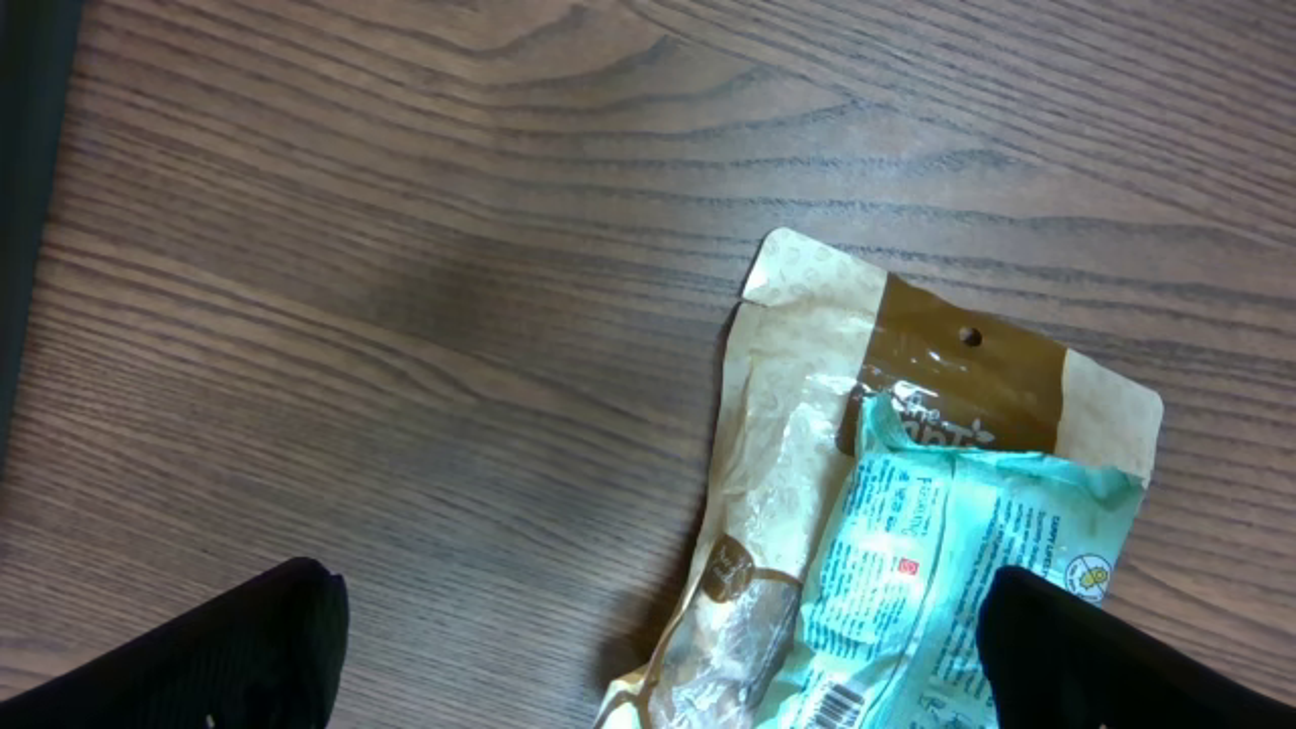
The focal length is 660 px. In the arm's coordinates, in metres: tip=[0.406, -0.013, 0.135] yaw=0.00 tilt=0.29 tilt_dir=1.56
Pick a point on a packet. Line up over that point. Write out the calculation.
Packet: at (843, 335)
Spot straight below the gripper: (648, 394)
Error right in the picture ≈ 0.063 m
Error up in the picture ≈ 0.024 m
Picture right, in the arm's axes = (cos(yaw), sin(yaw)) = (cos(0.00), sin(0.00)) = (1.000, 0.000)
Picture up, in the arm's axes = (-sin(yaw), cos(yaw)) = (0.000, 1.000)
Move = error right * picture right + error up * picture up = 0.063 * (1.000, 0.000) + 0.024 * (0.000, 1.000) = (0.063, 0.024) m
Goal = tip + move = (0.406, -0.013) + (0.063, 0.024) = (0.469, 0.011) m
Length of the move = sqrt(0.063^2 + 0.024^2) = 0.067 m
Already lined up (within 0.02 m)? 0.067 >= 0.02, so no
